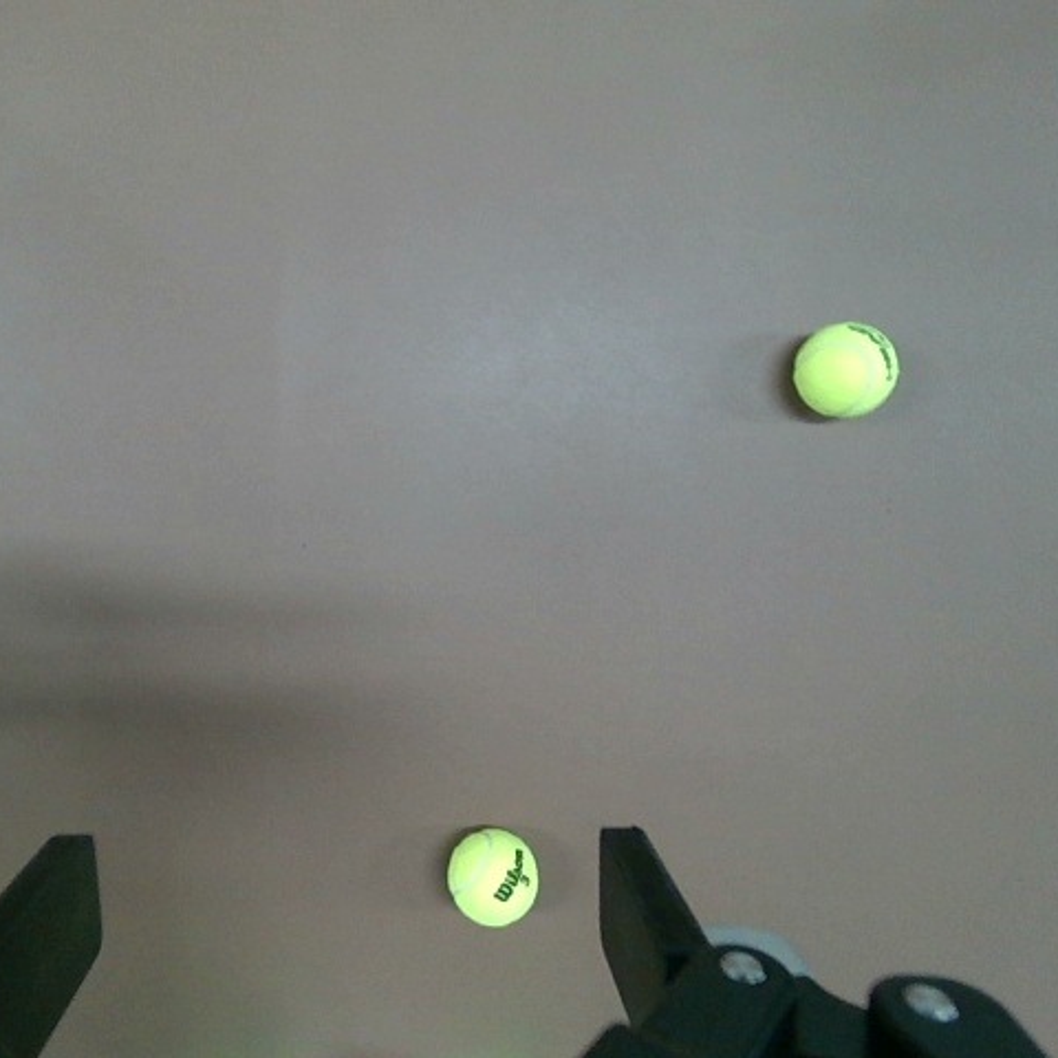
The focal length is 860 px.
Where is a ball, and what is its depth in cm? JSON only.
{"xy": [492, 876], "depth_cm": 62.2}
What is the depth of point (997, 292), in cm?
63.5
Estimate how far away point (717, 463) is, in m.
0.649
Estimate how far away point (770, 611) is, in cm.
66.0
